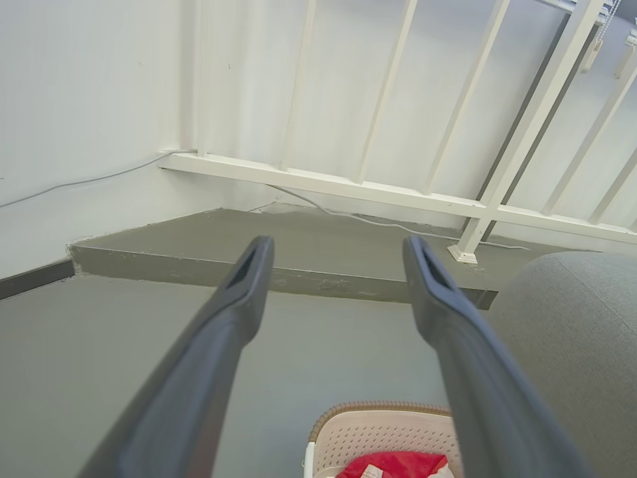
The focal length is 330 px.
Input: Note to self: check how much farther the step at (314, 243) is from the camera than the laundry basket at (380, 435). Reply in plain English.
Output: Roughly 38.9 cm farther from the camera.
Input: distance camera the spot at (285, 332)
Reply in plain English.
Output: The spot at (285, 332) sits about 65.4 cm away.
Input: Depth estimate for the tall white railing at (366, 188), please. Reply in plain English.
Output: Close to 74.8 cm.
